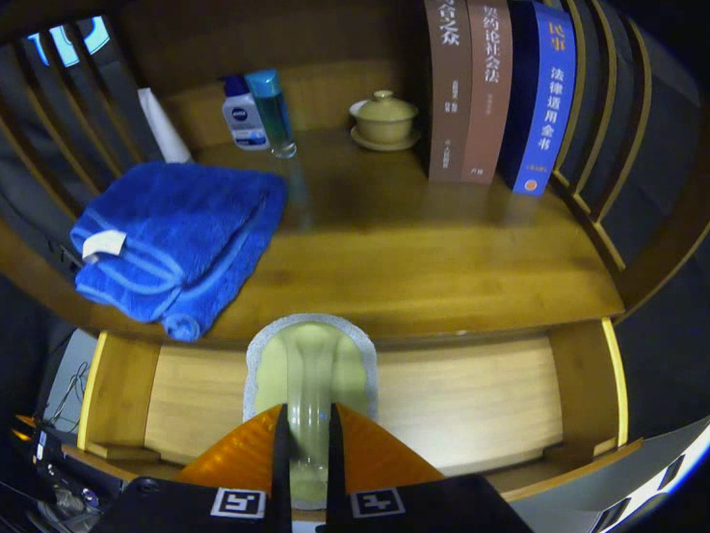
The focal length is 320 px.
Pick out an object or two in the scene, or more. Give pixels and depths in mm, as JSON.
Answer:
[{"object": "countertop", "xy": [421, 251], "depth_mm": 269}, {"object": "drawer", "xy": [469, 396], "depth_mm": 283}, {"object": "blue towel", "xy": [175, 236], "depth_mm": 215}, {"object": "lidded cup", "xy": [383, 118], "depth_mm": 324}]

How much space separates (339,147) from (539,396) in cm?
41.5

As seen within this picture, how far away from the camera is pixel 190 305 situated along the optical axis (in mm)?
214

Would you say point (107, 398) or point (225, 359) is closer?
point (107, 398)

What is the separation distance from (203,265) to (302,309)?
0.086m

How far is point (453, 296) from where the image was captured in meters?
0.240

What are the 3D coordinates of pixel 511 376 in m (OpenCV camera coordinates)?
(0.172, 0.130, 0.291)

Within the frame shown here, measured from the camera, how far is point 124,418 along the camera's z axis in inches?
9.12

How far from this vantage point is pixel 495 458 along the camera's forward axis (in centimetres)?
23.9

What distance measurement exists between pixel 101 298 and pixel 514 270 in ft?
1.249

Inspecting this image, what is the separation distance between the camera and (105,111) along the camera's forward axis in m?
0.253

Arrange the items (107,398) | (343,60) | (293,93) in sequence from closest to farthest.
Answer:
(107,398) → (343,60) → (293,93)

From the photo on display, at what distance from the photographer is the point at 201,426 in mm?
271

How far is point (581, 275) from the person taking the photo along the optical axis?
243 mm

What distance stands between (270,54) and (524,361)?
53.0 centimetres

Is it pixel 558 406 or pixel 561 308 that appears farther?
pixel 558 406

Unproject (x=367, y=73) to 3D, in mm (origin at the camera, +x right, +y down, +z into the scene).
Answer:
(28, -301, 355)

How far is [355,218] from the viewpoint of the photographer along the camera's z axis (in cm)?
29.9
